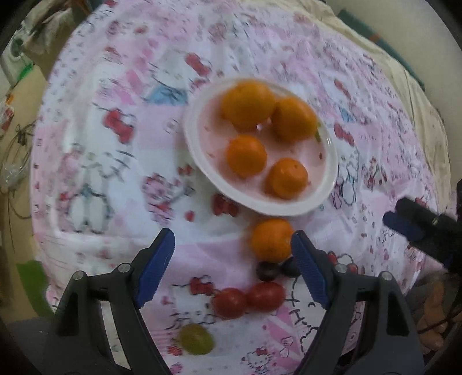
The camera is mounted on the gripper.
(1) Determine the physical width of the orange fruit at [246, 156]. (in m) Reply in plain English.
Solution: The orange fruit at [246, 156] measures 0.038 m across.
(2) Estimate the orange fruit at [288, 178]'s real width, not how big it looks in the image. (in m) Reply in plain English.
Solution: Measured across, the orange fruit at [288, 178] comes to 0.040 m.
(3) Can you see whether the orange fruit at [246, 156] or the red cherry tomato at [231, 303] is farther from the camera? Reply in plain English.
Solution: Between the orange fruit at [246, 156] and the red cherry tomato at [231, 303], the greater distance from the camera belongs to the orange fruit.
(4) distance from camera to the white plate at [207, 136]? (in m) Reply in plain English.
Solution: The white plate at [207, 136] is at a depth of 0.191 m.
